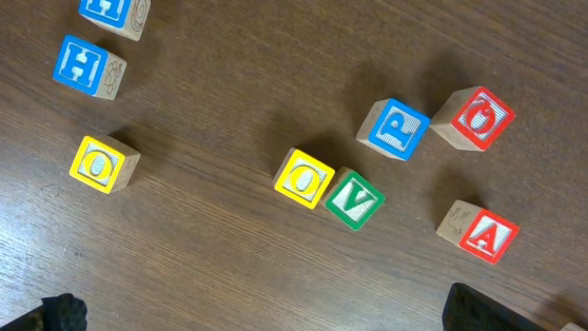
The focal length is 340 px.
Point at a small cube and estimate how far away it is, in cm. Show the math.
Position in the image: (89, 67)
Opposite edges: (80, 90), (98, 47)
Size in pixels = sqrt((98 - 80)^2 + (90 - 47)^2) = 47 px
True size ≈ 2.9 cm
Depth = focal length * true size / size in pixels = 340 * 2.9 / 47 = 21.0 cm
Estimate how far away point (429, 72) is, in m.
0.238
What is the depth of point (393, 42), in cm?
23.6
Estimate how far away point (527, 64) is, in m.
0.236
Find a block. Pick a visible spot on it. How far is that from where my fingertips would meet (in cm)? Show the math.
Where the fingertips would meet: at (250, 311), depth ≈ 9.5 cm
Block: at (472, 119), depth ≈ 21.3 cm
Forward = object depth - fingertip depth = 21.3 - 9.5 = 11.8 cm
Right of the fingertips ≈ 13.8 cm
Down from the fingertips ≈ -7.8 cm
Distance = sqrt(forward^2 + right^2 + down^2) = sqrt(11.8^2 + 13.8^2 + (-7.8)^2) = 19.8 cm
